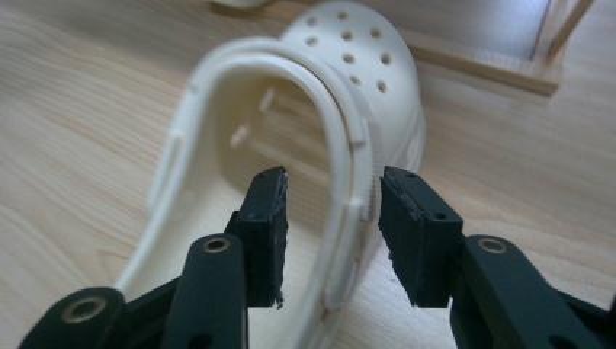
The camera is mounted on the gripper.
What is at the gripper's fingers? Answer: The gripper's fingers are on either side of the rim of a cream clog-like shoe.
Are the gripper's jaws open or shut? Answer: Partly open
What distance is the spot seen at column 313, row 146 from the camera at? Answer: 22.0 cm
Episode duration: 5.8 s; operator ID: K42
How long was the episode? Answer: The episode lasted 5.8 s.
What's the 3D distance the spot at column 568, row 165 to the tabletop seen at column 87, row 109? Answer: 35.3 cm
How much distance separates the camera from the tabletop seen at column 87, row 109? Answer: 25.7 cm
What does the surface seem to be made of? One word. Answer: Wood
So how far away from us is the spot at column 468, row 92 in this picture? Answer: 23.6 cm
